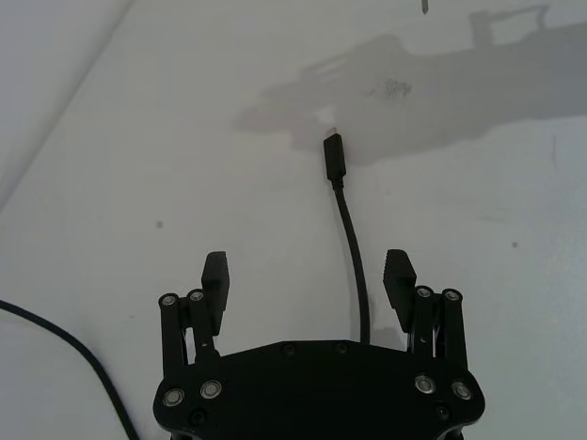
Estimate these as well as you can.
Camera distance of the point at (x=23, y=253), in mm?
~294mm.
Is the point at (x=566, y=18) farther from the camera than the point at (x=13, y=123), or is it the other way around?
The point at (x=13, y=123).
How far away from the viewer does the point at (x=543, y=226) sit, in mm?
~185mm.
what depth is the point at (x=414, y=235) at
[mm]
~204mm.
